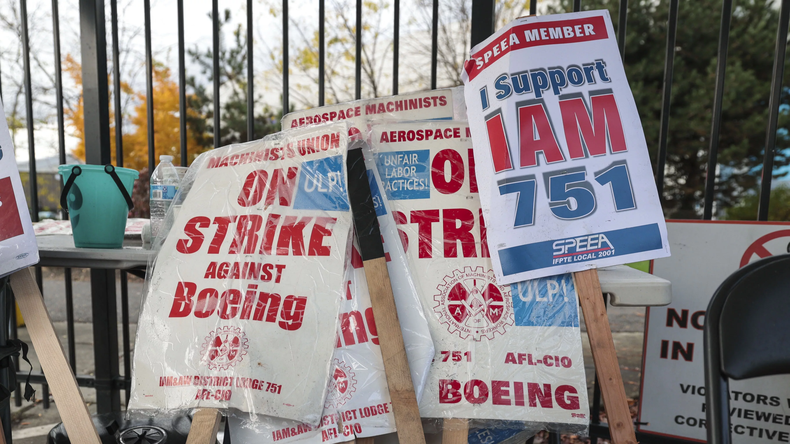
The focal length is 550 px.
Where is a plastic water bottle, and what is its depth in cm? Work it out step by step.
Pixel: (162, 191)
Opposite edges: (153, 238), (169, 155)
Size in pixels = sqrt((169 - 153)^2 + (238 - 155)^2) = 85 px
True size ≈ 18.6 cm
Depth = focal length * true size / size in pixels = 550 * 18.6 / 85 = 120.4 cm
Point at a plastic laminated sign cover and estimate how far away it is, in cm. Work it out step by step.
Pixel: (467, 294)
Opposite edges: (396, 123), (543, 426)
Size in pixels = sqrt((543 - 396)^2 + (426 - 123)^2) = 337 px
True size ≈ 60.0 cm
Depth = focal length * true size / size in pixels = 550 * 60.0 / 337 = 97.9 cm
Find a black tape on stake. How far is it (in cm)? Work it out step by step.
Pixel: (363, 205)
Opposite edges: (352, 144), (371, 257)
Size in pixels = sqrt((371 - 352)^2 + (257 - 144)^2) = 115 px
True size ≈ 21.2 cm
Depth = focal length * true size / size in pixels = 550 * 21.2 / 115 = 101.4 cm
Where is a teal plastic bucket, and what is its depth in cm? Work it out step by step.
Pixel: (97, 203)
Opposite edges: (92, 165), (103, 247)
Size in pixels = sqrt((103 - 92)^2 + (247 - 165)^2) = 83 px
True size ≈ 17.8 cm
Depth = focal length * true size / size in pixels = 550 * 17.8 / 83 = 118.0 cm
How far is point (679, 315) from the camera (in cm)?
142.0
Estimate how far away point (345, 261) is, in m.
0.99
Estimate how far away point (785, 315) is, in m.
0.82
